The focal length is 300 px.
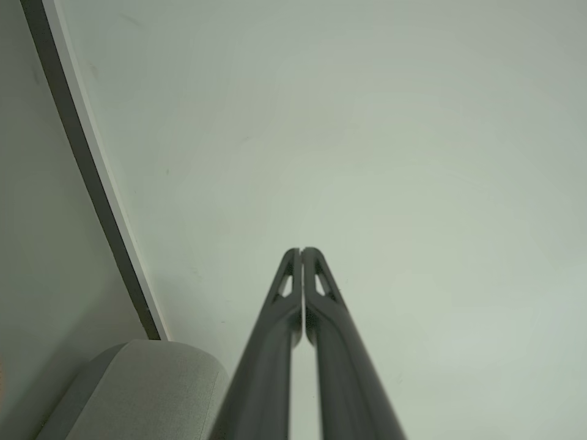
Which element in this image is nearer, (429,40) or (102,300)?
(429,40)

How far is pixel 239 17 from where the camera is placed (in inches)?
20.18

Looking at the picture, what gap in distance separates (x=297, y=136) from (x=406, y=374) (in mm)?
882

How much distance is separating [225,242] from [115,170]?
295 mm

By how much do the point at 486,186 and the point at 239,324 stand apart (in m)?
0.75

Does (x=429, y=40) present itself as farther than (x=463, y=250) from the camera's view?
No

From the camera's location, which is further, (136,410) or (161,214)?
(161,214)

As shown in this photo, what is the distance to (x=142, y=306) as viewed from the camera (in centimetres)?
87.1

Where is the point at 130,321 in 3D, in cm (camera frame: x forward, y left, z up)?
(85.7, 48.0, -30.0)

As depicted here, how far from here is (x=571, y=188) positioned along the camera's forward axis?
625 mm

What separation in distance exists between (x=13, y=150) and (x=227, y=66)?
40.3 cm

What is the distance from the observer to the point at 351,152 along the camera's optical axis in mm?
622

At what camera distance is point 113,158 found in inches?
25.60

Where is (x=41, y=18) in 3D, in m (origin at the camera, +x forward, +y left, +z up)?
(0.511, 0.443, 0.356)

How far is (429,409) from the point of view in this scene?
109.6 cm

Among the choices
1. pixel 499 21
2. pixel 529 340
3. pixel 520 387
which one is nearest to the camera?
pixel 499 21

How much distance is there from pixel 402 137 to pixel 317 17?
26.7 centimetres

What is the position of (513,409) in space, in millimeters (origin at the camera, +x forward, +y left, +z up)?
(1079, -857, -735)

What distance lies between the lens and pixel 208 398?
0.58m

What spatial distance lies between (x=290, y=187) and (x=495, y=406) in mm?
1184

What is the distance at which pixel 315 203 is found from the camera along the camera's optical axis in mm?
683

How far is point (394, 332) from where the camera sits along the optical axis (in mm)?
884

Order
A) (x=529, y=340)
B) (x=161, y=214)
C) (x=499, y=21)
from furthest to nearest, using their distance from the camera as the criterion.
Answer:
(x=529, y=340) > (x=161, y=214) > (x=499, y=21)
